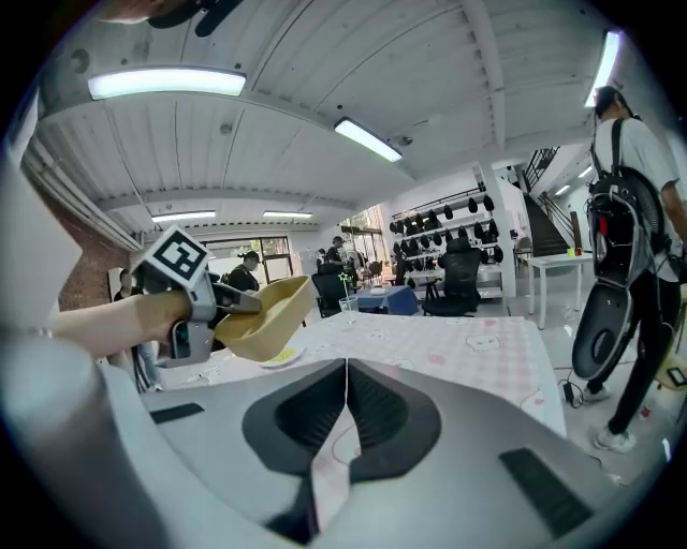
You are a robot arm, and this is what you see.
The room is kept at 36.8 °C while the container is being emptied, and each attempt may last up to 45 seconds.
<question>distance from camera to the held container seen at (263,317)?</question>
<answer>27 cm</answer>
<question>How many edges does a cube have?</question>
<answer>12 edges</answer>
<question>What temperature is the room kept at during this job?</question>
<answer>36.8 °C</answer>
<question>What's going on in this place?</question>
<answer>In a bright white room with long ceiling lights, someone reaches in from the left with a gripper device holding a yellow container above a table with a pink checked cloth. A person wearing a large black backpack-like rig stands on the right. Further back there are office chairs, more people and shelves full of dark items.</answer>
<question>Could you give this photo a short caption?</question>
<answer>A hand-held gripper tilts a yellow container over a table with a pink checked cloth in a bright workshop.</answer>
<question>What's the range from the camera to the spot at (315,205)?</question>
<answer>389 cm</answer>
